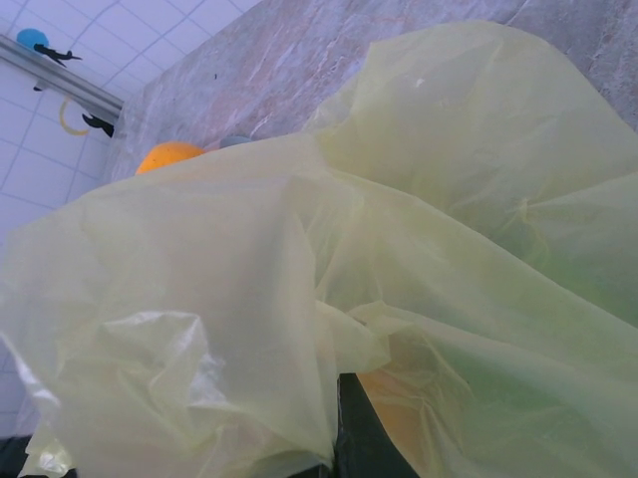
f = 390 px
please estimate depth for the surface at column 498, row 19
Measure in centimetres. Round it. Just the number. 25
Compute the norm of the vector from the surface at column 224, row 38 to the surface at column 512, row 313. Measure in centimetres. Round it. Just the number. 52
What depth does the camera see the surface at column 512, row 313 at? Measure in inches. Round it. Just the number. 7
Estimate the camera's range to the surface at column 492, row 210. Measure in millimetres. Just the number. 206
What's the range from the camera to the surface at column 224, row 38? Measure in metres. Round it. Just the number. 0.53
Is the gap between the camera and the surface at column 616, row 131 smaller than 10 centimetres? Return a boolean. false
